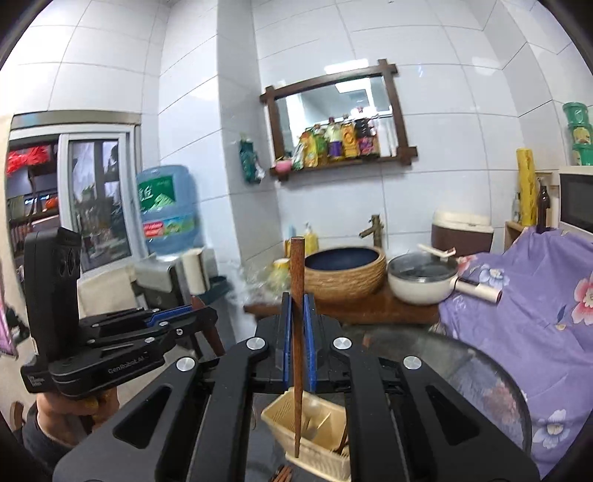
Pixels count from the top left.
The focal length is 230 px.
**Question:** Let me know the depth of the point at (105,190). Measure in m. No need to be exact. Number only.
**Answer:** 0.84

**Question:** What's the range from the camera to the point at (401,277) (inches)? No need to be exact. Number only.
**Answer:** 28

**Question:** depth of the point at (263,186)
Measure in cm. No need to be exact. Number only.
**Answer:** 117

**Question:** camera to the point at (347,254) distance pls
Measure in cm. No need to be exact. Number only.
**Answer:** 109

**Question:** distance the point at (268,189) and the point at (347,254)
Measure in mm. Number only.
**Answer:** 542

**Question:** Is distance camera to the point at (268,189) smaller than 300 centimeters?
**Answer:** Yep

